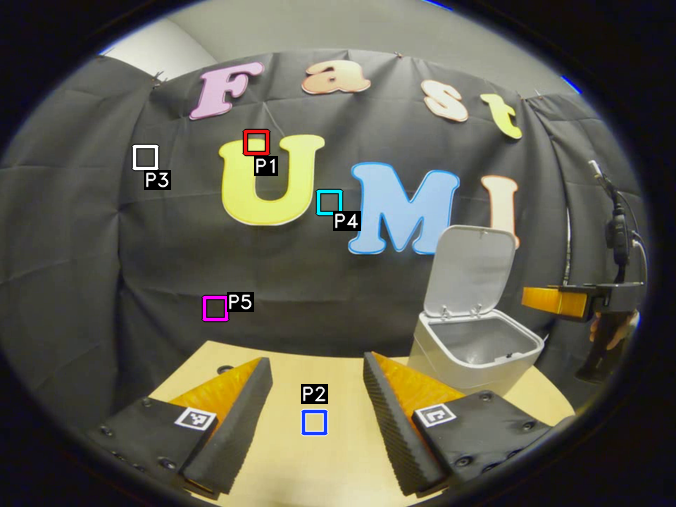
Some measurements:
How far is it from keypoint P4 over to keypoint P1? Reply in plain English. Looks like 355 millimetres.
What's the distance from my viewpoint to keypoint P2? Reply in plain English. Depth: 394 millimetres.
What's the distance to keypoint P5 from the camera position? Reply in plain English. It's about 713 millimetres away.
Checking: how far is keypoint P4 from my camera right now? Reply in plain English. 708 millimetres.
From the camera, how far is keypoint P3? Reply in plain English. Looks like 614 millimetres.
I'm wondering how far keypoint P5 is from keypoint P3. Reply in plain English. 812 millimetres
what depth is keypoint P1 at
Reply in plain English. Depth: 656 millimetres.
